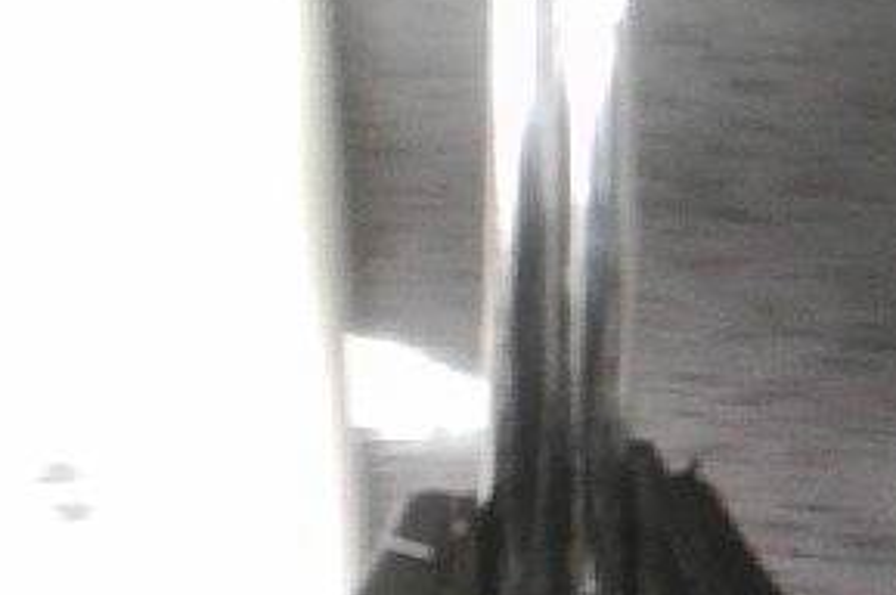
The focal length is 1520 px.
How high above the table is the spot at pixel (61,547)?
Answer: 0.000 meters.
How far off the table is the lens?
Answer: 0.207 meters.
